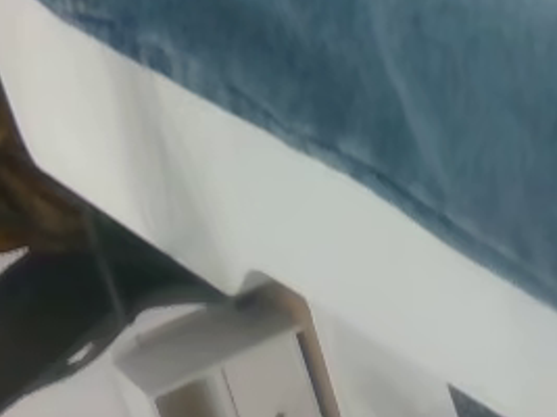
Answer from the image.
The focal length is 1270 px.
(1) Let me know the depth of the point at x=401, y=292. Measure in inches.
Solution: About 14.2 inches.
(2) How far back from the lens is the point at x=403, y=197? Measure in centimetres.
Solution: 29.9 centimetres.
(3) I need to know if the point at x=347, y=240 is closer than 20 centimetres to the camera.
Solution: no
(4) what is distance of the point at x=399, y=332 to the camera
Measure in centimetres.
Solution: It's roughly 37.4 centimetres from the lens.
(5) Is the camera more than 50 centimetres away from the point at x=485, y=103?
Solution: no
